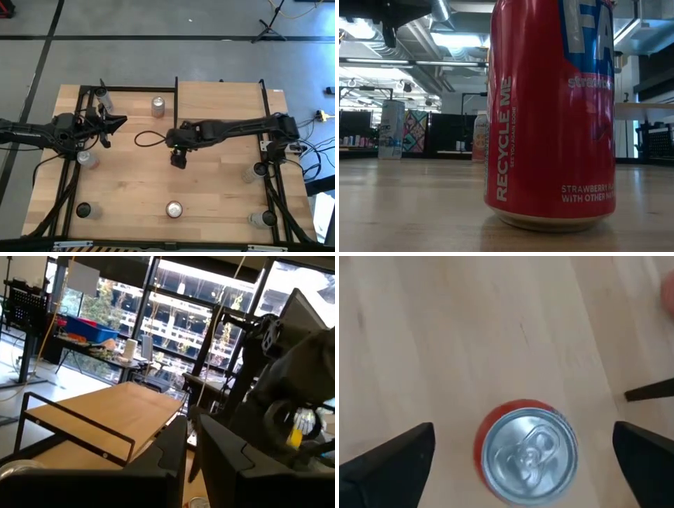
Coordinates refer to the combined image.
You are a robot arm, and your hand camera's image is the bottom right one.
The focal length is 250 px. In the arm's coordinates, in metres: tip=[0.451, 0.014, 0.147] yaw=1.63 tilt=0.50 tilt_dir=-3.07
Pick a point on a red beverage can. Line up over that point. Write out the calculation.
Red beverage can: at (530, 453)
Spot straight below the gripper: (520, 437)
Offset right in the picture: about 0.006 m
Offset up in the picture: about -0.008 m
Picture right, in the arm's axes = (cos(yaw), sin(yaw)) = (cos(1.63), sin(1.63)) = (-0.059, 0.998)
Picture up, in the arm's axes = (-sin(yaw), cos(yaw)) = (-0.998, -0.059)
Move = offset right * picture right + offset up * picture up = 0.006 * (-0.059, 0.998) + (-0.008) * (-0.998, -0.059) = (0.008, 0.006) m
New position = tip + move = (0.451, 0.014) + (0.008, 0.006) = (0.459, 0.020) m
Length of the move = sqrt(0.008^2 + 0.006^2) = 0.010 m
Lined up already (within 0.02 m)? 0.010 < 0.02, so yes
